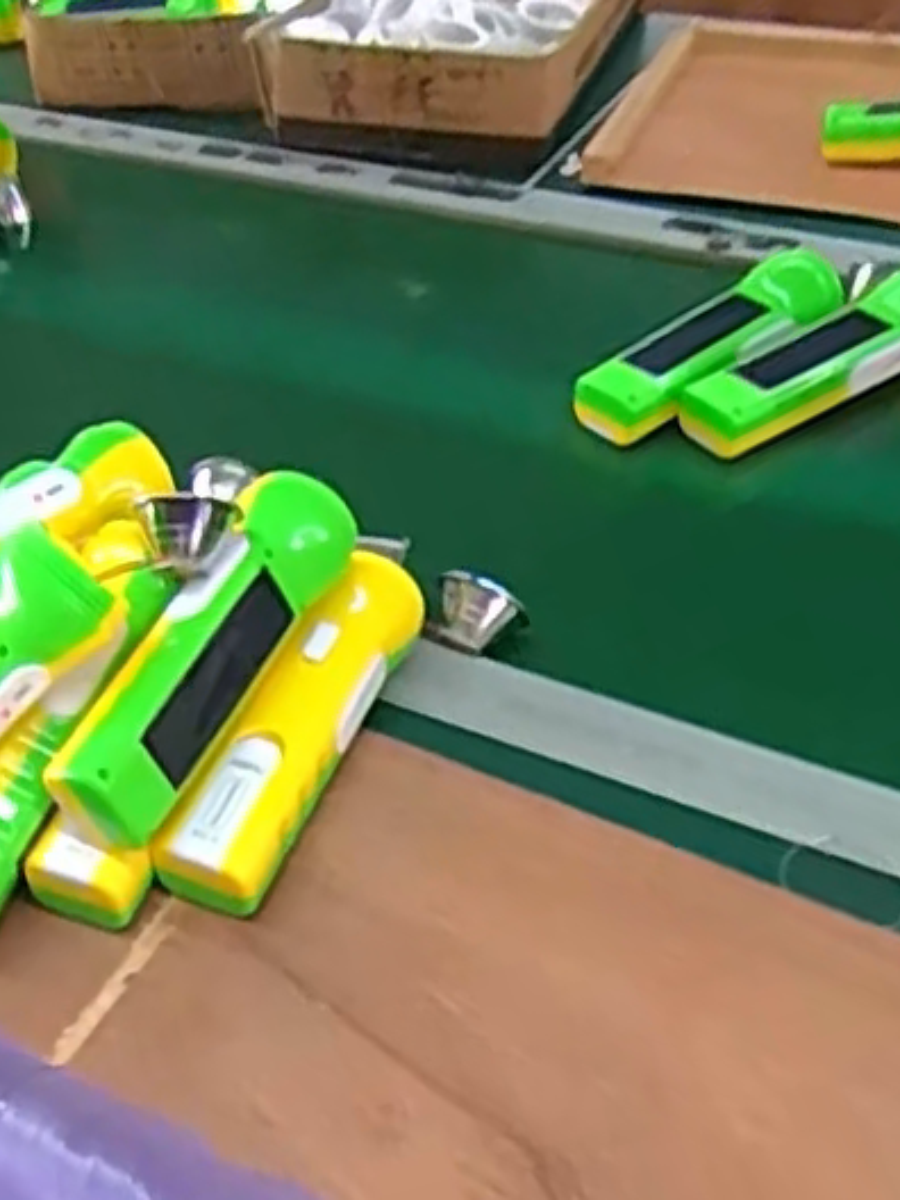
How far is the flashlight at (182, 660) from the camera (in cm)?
51.7
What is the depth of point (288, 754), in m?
0.521
